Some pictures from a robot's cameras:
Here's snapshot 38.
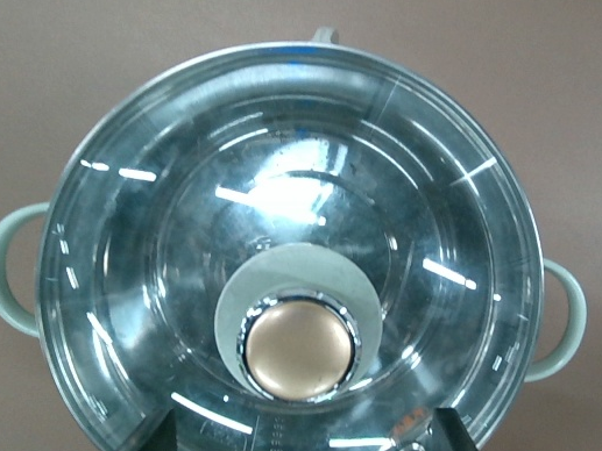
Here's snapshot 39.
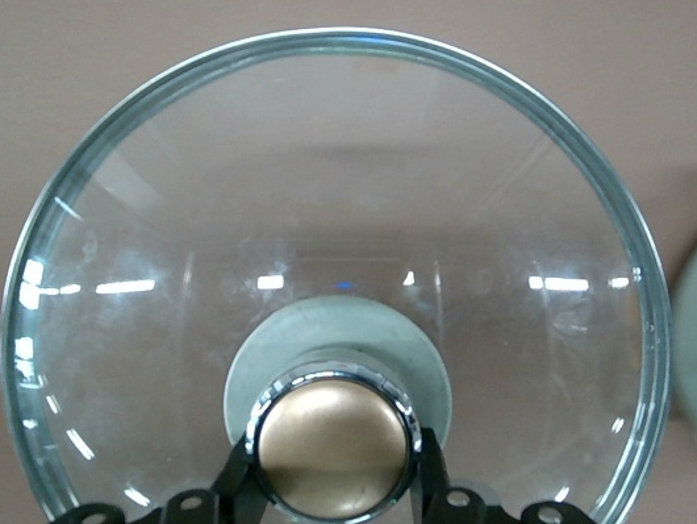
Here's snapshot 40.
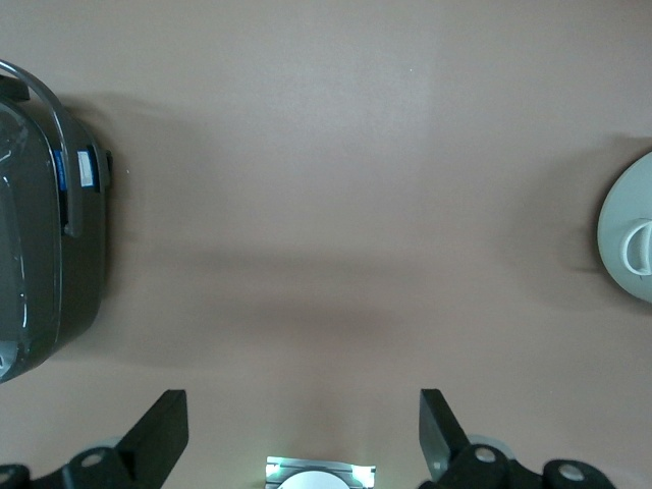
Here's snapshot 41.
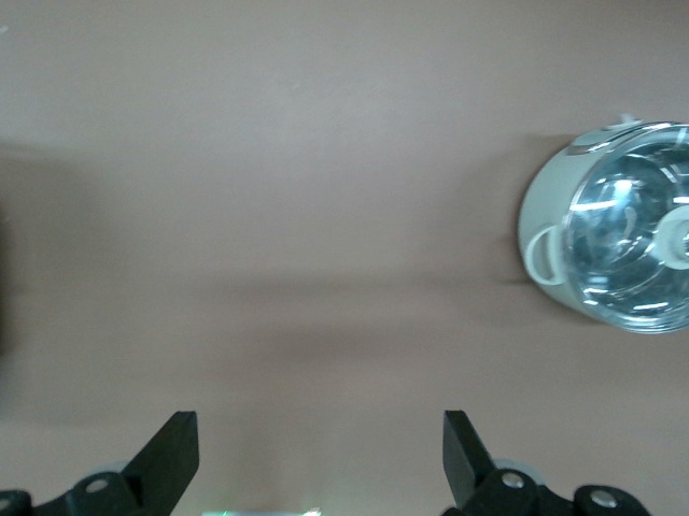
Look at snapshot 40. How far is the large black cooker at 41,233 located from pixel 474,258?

Approx. 58.8 centimeters.

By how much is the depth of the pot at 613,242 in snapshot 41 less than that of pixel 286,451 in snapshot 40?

11.8 centimeters.

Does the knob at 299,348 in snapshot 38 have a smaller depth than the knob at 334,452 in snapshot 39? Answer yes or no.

No.

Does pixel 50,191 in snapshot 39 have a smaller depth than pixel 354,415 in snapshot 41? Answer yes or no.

Yes.

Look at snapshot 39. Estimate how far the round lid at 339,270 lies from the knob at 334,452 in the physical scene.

Approx. 13.7 centimeters.

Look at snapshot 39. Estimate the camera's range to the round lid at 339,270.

Approx. 26.1 centimeters.

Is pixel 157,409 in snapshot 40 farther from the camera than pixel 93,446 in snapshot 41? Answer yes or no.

No.

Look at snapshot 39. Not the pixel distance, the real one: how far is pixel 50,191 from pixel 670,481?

Approx. 51.4 centimeters.

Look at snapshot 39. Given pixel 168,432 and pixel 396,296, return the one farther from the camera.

Pixel 396,296.

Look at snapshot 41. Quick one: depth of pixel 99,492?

Approx. 10.0 centimeters.

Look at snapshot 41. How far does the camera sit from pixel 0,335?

Approx. 60.6 centimeters.

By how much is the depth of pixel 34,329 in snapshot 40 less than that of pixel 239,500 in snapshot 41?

19.2 centimeters.

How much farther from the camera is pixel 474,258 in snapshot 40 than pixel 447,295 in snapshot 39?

36.9 centimeters.

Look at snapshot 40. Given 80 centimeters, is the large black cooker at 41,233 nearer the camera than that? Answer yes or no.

Yes.

